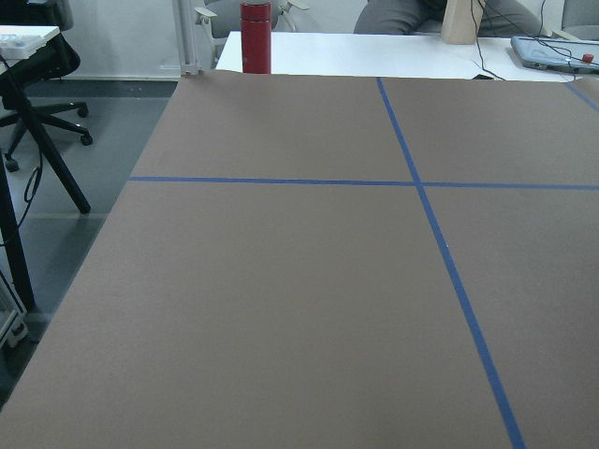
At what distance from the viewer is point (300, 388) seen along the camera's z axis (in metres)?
0.368

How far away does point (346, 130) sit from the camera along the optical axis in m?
0.713

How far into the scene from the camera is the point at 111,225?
1.700 ft

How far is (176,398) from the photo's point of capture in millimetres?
358

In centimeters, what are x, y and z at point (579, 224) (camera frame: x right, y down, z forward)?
(35.1, -0.2, 54.3)

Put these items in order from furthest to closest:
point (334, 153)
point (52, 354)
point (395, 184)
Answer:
point (334, 153) → point (395, 184) → point (52, 354)

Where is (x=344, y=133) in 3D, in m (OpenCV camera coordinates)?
(0.073, -0.151, 0.704)

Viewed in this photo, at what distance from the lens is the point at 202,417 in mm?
347

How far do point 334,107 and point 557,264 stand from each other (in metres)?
0.448

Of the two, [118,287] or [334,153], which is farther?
[334,153]

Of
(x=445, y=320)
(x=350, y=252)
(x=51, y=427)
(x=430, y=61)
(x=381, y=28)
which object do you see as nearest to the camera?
(x=51, y=427)

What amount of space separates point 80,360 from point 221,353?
0.402ft

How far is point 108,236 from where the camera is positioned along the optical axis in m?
0.504

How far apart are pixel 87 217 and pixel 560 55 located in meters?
1.823

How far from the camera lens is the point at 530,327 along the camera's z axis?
0.422 m

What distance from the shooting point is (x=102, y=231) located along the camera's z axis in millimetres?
510

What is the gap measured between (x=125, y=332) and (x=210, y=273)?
10.1 centimetres

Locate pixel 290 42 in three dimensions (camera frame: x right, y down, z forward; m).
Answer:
(-0.028, -0.585, 1.381)

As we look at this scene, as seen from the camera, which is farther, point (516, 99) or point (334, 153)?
point (516, 99)

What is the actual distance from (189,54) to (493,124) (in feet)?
1.892

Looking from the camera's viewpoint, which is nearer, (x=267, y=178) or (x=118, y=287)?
(x=118, y=287)

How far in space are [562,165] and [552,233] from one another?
17.7 centimetres

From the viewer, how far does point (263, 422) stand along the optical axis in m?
0.345
